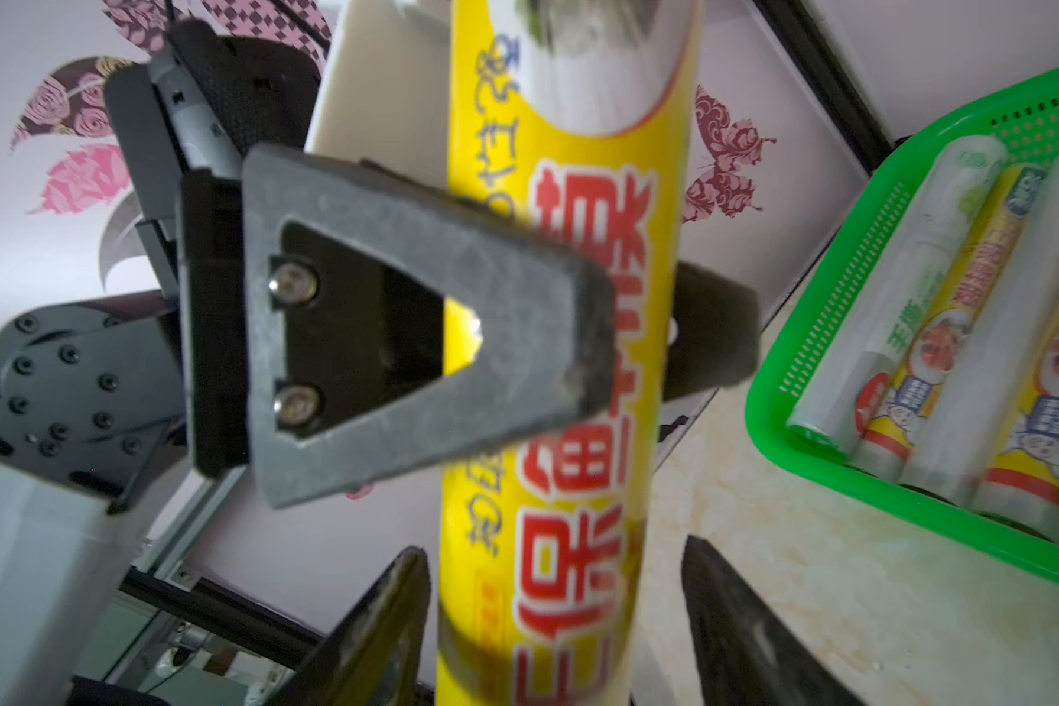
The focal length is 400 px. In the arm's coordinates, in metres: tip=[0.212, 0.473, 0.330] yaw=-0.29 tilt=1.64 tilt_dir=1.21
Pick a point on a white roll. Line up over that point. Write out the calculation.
White roll: pixel (880, 325)
Spot straight below the gripper: (555, 564)
Error right in the image ≈ 0.164 m
Error up in the image ≈ 0.234 m
Image right, in the arm's axes = (cos(yaw), sin(yaw)) = (cos(-0.29), sin(-0.29)) = (0.958, -0.286)
Image up, in the arm's axes = (-sin(yaw), cos(yaw)) = (0.286, 0.958)
Move = error right · image right + error up · image up = 0.164 · (0.958, -0.286) + 0.234 · (0.286, 0.958) = (0.224, 0.177) m
Target = tip + move = (0.212, 0.473) + (0.224, 0.177) = (0.436, 0.650) m
Distance to move = √(0.224² + 0.177²) = 0.285 m
Lined up before moving (within 0.02 m)? 0.285 ≥ 0.02, so no
